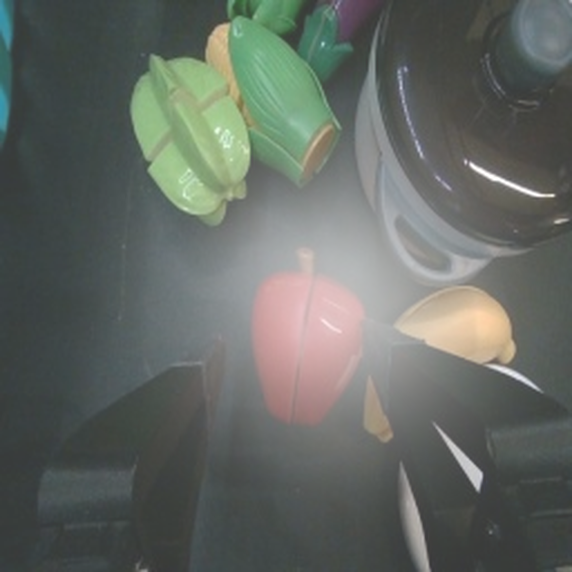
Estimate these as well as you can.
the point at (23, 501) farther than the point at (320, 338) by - 29 millimeters
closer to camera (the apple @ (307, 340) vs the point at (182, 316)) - The apple @ (307, 340)
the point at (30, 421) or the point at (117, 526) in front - The point at (117, 526)
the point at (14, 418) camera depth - 182 millimeters
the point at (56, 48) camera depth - 205 millimeters
